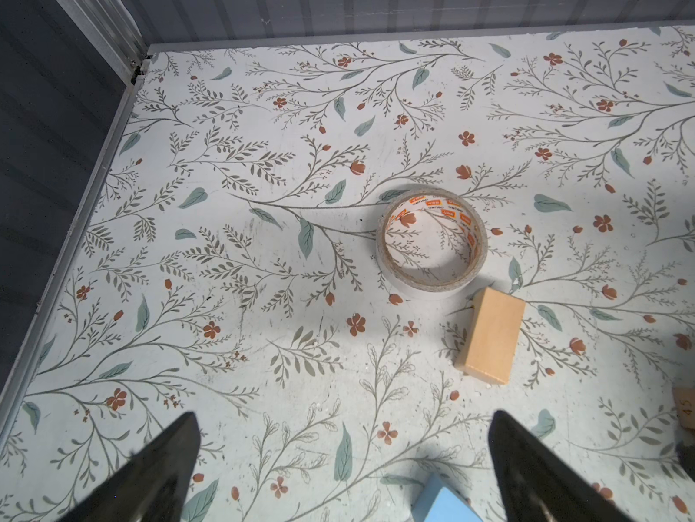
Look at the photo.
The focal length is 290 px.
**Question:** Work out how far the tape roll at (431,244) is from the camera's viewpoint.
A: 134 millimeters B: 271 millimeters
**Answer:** B

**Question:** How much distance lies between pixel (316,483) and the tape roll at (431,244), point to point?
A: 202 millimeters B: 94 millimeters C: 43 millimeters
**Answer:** A

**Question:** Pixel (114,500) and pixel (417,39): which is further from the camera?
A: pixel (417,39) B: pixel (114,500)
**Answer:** A

